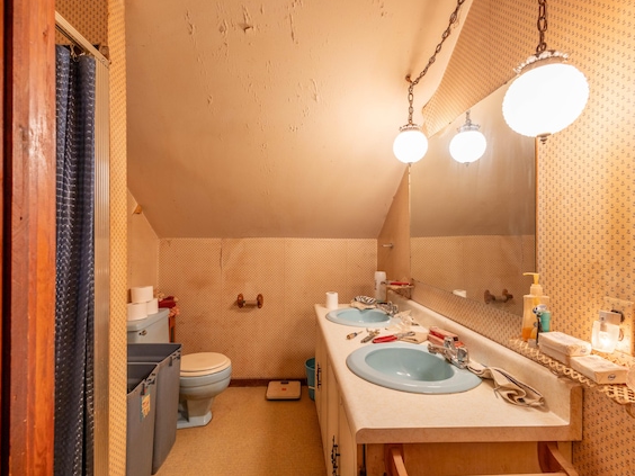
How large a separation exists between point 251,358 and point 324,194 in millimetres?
1652

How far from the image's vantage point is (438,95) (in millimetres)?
1813

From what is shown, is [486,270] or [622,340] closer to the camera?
[622,340]

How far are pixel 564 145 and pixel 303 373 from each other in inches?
101

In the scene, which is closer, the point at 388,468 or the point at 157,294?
the point at 388,468

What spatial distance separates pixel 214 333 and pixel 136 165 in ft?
5.19

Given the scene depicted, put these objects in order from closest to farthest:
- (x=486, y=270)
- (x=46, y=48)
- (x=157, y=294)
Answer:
1. (x=46, y=48)
2. (x=486, y=270)
3. (x=157, y=294)

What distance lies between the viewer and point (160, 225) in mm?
2671

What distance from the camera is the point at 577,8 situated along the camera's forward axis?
37.1 inches

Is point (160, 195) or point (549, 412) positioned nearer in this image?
point (549, 412)

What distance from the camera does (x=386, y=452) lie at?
0.87m

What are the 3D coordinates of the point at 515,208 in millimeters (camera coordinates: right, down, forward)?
(734, -110, 1202)

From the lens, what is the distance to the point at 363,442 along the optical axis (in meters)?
0.82

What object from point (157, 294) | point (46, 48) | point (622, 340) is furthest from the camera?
point (157, 294)

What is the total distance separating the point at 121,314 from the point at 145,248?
5.44 ft

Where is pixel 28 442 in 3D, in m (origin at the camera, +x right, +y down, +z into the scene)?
(-0.42, 0.30, 0.43)

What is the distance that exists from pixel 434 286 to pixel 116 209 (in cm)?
163

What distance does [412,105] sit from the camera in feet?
6.23

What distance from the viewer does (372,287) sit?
9.57 feet

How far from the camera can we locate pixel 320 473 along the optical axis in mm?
1763

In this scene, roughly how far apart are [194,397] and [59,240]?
5.55ft

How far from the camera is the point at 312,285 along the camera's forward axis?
2886 mm

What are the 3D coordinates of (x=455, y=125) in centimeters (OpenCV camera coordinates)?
(70, -57, 162)
